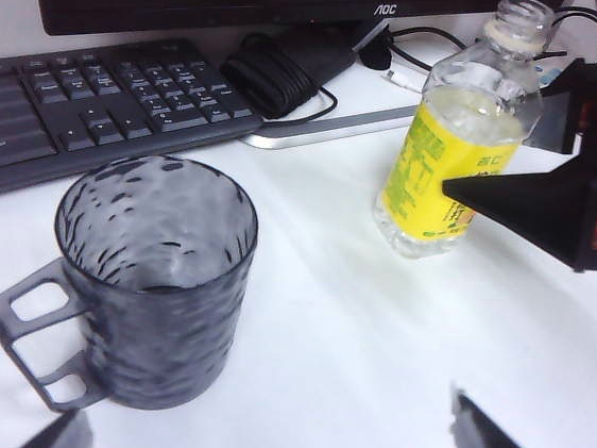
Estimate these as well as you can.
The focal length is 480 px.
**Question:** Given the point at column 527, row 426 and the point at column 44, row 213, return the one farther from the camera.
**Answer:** point at column 44, row 213

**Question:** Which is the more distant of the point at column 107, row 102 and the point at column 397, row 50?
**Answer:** point at column 397, row 50

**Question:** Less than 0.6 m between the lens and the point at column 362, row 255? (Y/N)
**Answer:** Y

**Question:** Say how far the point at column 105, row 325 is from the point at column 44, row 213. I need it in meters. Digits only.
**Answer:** 0.154

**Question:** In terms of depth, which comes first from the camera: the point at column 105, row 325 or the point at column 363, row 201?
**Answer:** point at column 105, row 325

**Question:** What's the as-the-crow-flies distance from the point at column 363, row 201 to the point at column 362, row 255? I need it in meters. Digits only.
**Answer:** 0.057

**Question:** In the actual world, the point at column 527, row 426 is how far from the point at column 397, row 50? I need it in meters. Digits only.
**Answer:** 0.411

